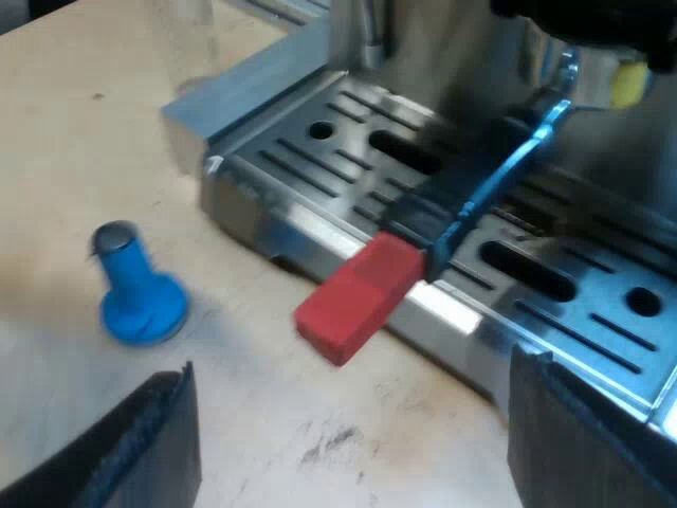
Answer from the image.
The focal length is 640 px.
Prompt: Tell me how far into the scene the point at (x=326, y=91) sits, measured from the camera. Use cm. Round it. Reply in plain English.
Response: Depth: 45 centimeters.

Prompt: Depth-wise, which is further back, the point at (x=299, y=466) or the point at (x=372, y=162)? Reply in plain English.
Response: The point at (x=372, y=162) is further.

Prompt: Based on this photo, what's the distance between the point at (x=99, y=362) and the point at (x=326, y=91) (cm)? Round it. Reply in plain English.
Response: Approximately 23 centimeters.

Prompt: Along the viewing direction, how far away is the point at (x=589, y=85) (cm)? Round it. Reply in plain English.
Response: I'd estimate 26 centimeters.

Prompt: what is the distance from camera to the point at (x=99, y=362) minus the distance to the point at (x=123, y=481)
Use cm. Round it. Reply in plain English.
Response: I'd say 30 centimeters.

